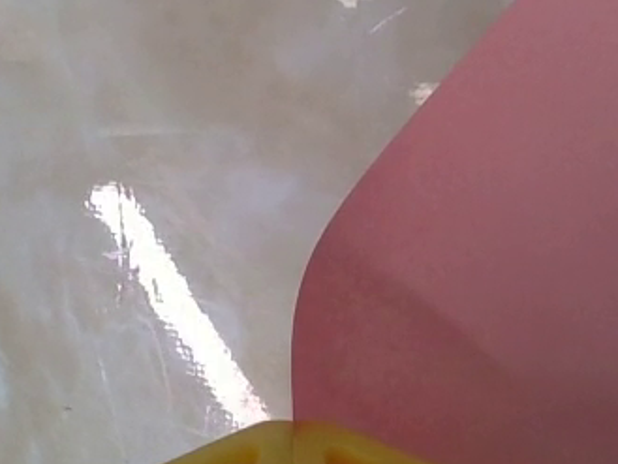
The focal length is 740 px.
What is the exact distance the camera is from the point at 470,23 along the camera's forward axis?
12.1 centimetres

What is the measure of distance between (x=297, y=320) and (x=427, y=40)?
2.08 inches

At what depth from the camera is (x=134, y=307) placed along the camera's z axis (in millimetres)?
141

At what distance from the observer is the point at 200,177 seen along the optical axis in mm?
137

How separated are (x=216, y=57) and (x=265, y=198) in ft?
0.09

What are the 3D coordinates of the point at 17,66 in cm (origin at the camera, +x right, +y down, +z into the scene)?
(-6.1, -3.5, 15.1)

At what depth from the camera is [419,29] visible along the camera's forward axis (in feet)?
0.41

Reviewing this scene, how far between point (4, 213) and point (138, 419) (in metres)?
0.05

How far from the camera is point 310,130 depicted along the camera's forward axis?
0.13 meters

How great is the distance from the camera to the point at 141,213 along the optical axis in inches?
5.55

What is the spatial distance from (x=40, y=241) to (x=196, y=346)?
0.132 feet

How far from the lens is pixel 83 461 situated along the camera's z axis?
0.14 meters

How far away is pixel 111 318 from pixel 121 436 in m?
0.02

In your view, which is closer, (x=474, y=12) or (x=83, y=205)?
(x=474, y=12)

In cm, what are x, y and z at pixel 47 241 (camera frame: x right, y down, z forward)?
(-5.3, 0.2, 14.8)

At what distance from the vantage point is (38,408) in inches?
5.83

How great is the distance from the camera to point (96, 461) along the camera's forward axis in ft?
0.47

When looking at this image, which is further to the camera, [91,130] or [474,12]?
[91,130]

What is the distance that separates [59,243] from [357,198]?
0.206 feet

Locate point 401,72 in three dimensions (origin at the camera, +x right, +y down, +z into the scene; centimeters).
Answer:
(1.6, -2.7, 12.5)
